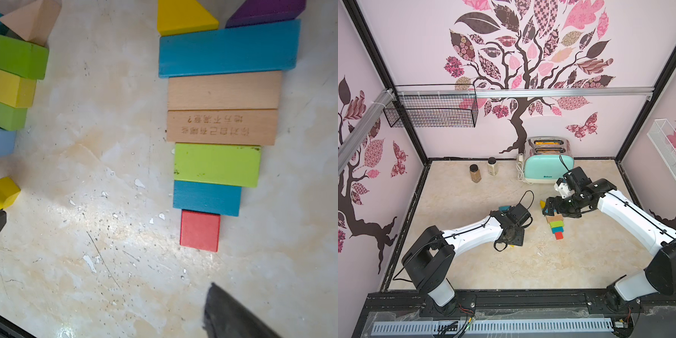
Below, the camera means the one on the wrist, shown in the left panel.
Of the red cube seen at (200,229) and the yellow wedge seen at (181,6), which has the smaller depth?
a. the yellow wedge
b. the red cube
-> a. the yellow wedge
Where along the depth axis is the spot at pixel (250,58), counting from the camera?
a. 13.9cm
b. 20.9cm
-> b. 20.9cm
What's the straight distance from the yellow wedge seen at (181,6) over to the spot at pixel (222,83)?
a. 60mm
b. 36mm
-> a. 60mm
